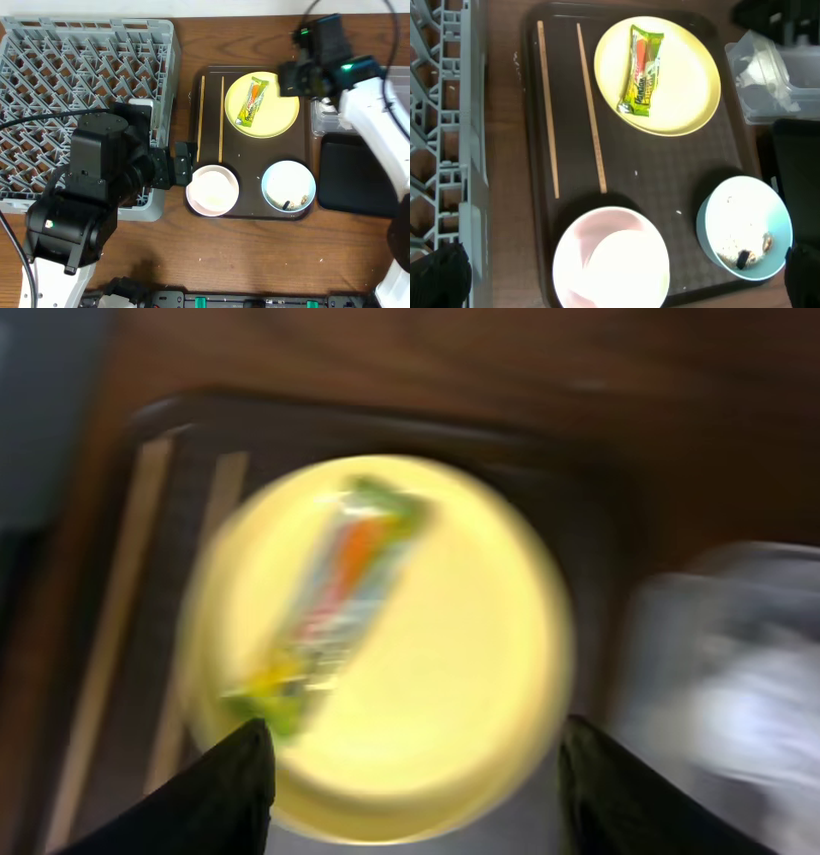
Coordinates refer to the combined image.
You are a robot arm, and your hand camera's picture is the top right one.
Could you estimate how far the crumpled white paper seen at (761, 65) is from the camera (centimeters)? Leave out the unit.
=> 43.5
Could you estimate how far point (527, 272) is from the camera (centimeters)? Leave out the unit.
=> 35.3
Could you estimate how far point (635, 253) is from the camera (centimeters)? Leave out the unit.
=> 36.7
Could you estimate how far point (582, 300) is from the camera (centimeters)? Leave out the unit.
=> 34.4
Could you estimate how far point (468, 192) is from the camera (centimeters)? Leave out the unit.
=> 27.1
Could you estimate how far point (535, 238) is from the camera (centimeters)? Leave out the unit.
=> 36.5
